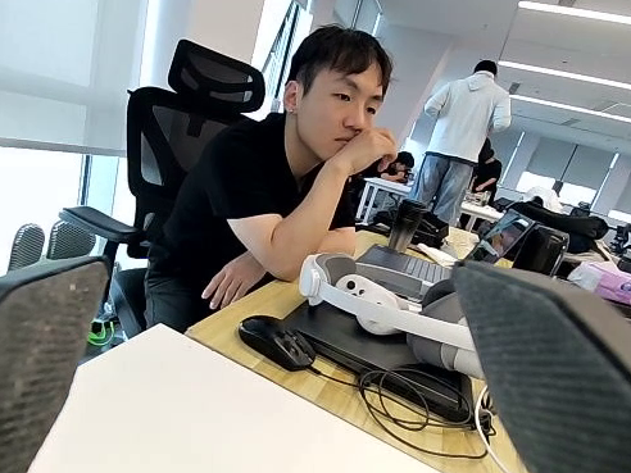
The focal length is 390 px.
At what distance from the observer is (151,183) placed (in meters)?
1.102

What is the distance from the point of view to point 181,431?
0.314 metres

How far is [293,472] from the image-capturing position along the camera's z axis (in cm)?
31.1

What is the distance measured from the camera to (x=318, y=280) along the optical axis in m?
0.548

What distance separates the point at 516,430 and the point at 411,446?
0.378 meters

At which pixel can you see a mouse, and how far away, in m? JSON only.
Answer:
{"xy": [277, 342], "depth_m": 0.467}

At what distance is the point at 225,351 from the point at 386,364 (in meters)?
0.205

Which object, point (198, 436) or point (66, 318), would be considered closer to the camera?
point (66, 318)

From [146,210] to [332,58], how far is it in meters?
0.679

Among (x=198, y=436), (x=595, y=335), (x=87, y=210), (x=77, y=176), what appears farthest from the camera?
(x=77, y=176)

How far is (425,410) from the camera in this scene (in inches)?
18.21

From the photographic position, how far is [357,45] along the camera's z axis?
0.730 m

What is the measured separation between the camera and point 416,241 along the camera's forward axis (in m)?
1.433

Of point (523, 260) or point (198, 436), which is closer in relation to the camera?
point (198, 436)

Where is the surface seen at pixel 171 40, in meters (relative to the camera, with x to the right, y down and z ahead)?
(-0.468, -0.632, 1.260)

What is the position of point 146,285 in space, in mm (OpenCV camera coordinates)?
(-438, 126, 966)

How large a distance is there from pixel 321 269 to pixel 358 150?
0.282 meters

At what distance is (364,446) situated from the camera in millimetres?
365
